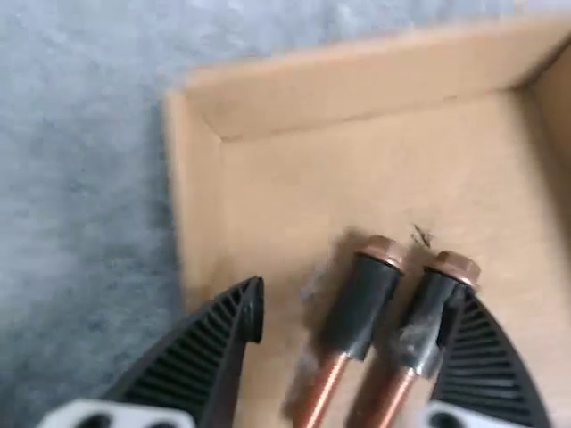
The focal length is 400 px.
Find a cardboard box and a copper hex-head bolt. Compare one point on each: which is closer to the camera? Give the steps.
Cardboard box: at (434, 129), depth ≈ 17.6 cm
Copper hex-head bolt: at (455, 265), depth ≈ 14.3 cm
Compare the depths: 14.3 < 17.6
Closer: copper hex-head bolt
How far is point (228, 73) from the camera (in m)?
0.142
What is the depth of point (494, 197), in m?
0.167
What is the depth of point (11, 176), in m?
0.179
